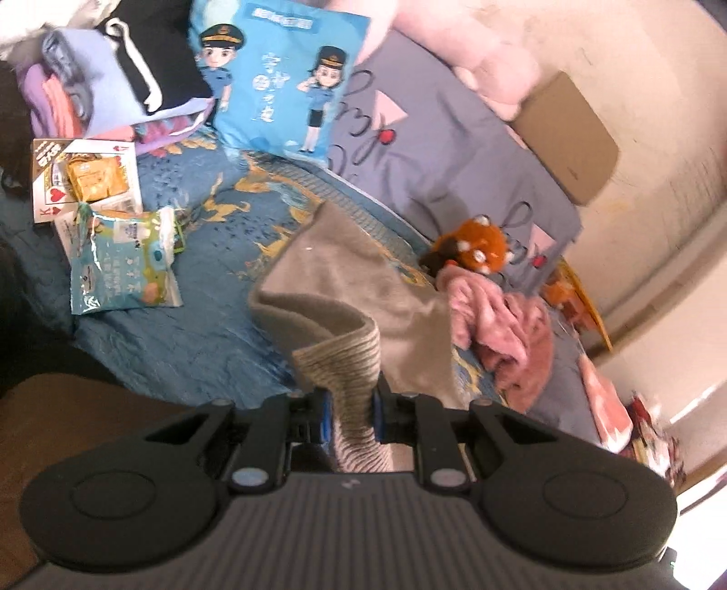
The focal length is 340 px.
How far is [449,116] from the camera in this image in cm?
80.2

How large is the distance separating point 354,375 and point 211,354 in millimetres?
277

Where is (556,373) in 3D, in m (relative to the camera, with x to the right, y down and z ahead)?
(0.528, 0.202, 0.736)

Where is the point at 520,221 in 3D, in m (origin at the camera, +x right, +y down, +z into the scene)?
(0.515, -0.225, 0.919)

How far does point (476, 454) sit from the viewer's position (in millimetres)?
80

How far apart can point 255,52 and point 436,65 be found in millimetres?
504

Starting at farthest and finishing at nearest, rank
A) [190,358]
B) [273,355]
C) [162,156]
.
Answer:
[162,156] → [273,355] → [190,358]

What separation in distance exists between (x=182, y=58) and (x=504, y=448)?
2.296 feet

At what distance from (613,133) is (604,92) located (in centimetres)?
15.4

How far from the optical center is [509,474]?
5.6cm

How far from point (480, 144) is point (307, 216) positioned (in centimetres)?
54.5

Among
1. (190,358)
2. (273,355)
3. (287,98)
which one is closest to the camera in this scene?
(190,358)

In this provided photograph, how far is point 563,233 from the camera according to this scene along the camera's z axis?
922 mm

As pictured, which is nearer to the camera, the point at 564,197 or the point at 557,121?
the point at 557,121

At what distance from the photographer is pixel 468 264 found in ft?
2.64

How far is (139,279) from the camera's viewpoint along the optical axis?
1.077 ft

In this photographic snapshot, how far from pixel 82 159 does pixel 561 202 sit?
1179 mm

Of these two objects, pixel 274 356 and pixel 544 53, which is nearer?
pixel 274 356

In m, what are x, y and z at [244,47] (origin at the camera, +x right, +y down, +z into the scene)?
(-0.222, -0.514, 0.534)

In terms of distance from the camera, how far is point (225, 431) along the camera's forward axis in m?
0.08

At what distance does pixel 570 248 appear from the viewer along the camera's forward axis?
44.04 inches

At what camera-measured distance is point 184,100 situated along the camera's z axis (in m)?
0.47

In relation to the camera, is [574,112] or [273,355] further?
[574,112]
